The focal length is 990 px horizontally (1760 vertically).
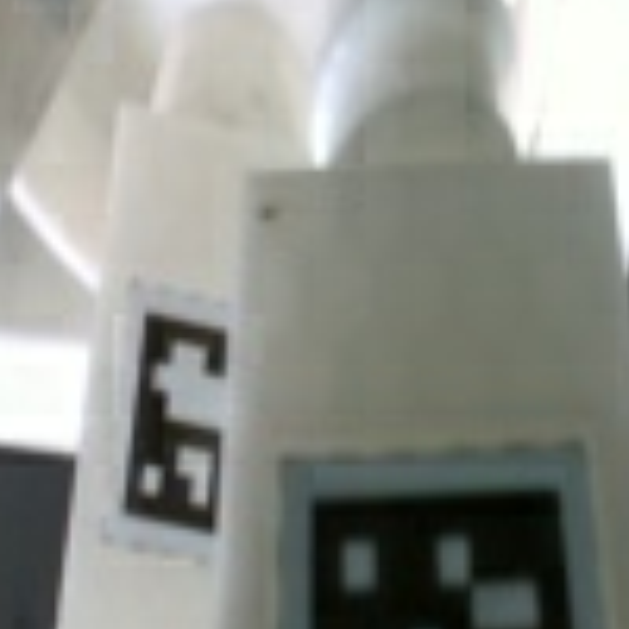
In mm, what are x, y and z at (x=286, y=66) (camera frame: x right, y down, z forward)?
(-5, -25, 180)

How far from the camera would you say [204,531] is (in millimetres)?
144

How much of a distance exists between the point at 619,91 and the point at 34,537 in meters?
0.177

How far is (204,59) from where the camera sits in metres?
0.177

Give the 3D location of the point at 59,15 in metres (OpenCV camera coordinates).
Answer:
(-0.027, -0.018, 0.110)

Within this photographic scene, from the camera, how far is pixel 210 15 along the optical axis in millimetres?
181

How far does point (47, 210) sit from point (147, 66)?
0.024m

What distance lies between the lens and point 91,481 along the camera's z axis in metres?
0.146

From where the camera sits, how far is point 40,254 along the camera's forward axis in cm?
20.8

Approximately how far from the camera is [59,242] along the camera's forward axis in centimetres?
18.0

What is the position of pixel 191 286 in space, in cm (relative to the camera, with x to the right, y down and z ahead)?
(-1.9, -0.2, 15.6)

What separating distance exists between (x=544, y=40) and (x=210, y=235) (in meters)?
0.057

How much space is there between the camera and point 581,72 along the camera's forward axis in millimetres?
160

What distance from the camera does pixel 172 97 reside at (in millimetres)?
177

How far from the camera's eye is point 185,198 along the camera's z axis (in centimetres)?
16.1
